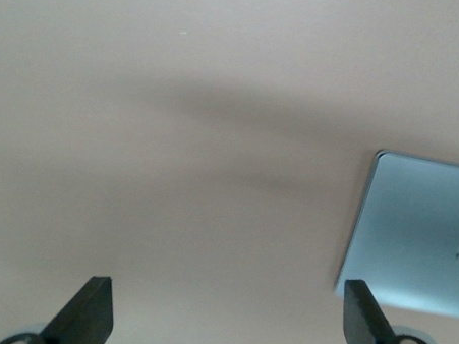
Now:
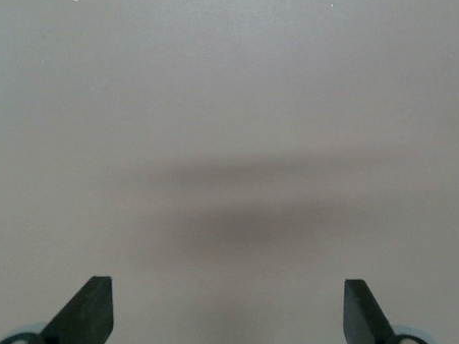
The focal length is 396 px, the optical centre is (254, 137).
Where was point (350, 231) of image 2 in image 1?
[157, 270]
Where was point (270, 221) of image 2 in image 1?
[74, 240]
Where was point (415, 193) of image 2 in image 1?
[232, 250]
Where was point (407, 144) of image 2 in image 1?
[234, 200]
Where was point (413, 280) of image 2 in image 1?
[212, 329]
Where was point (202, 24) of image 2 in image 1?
[31, 13]
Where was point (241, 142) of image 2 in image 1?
[56, 153]
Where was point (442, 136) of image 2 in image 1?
[271, 202]
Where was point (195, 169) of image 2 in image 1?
[0, 168]
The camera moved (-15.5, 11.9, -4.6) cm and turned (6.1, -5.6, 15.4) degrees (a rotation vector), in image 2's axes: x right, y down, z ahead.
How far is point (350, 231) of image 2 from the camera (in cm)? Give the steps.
Same point in image 1: (157, 270)
Lens distortion: small
Without the rotation = (157, 270) rotated by (-6.1, 5.6, -15.4) degrees = (239, 333)
Parallax in x = 239 − 350 = -111 px
Pixels from centre = 239 − 254 = -15 px
Depth = (focal length × move right − pixels from centre × move ahead) / parallax = (396 × (-15.5) − (-15) × (-4.6)) / (-111) = (-6138 − 69) / (-111) = -6207 / (-111) = 55.9 cm
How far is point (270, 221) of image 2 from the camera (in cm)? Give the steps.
Same point in image 1: (74, 240)
Lens distortion: small
Without the rotation = (74, 240) rotated by (-6.1, 5.6, -15.4) degrees = (151, 321)
Parallax in x = 151 − 270 = -119 px
Pixels from centre = 151 − 254 = -103 px
Depth = (focal length × move right − pixels from centre × move ahead) / parallax = (396 × (-15.5) − (-103) × (-4.6)) / (-119) = (-6138 − 473.8) / (-119) = -6611.8 / (-119) = 55.6 cm
